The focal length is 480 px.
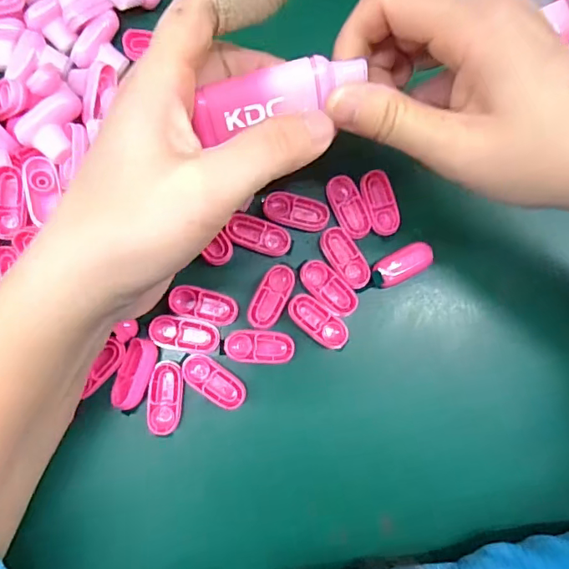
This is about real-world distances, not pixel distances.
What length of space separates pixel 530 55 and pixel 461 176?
0.043m

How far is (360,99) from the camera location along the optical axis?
0.180 m

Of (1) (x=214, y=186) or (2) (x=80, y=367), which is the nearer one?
(1) (x=214, y=186)

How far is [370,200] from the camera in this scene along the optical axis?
0.254 metres

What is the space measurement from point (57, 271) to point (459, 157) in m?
0.142

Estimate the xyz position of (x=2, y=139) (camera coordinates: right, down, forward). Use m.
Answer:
(-0.137, -0.070, 0.234)

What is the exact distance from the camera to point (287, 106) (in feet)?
0.600

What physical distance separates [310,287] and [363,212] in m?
0.048

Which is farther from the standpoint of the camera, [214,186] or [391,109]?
[391,109]

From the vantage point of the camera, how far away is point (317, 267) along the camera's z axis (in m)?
0.247

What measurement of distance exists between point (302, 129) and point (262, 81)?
0.034 m

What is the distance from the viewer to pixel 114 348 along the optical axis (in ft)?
0.766

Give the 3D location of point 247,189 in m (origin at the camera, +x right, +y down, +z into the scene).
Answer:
(-0.011, -0.030, 0.151)

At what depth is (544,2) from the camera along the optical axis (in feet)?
0.897

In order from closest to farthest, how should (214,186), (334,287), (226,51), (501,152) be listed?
(214,186)
(501,152)
(226,51)
(334,287)

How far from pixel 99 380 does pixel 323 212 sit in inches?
5.43

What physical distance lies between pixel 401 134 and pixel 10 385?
0.162m

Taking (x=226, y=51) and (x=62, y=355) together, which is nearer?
(x=62, y=355)

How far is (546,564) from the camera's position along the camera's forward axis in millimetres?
207

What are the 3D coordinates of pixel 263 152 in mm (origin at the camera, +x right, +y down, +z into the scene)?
(-6, -41, 150)

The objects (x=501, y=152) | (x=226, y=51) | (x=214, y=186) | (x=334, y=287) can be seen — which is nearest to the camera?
(x=214, y=186)

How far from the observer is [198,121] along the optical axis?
180mm

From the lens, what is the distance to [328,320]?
244mm
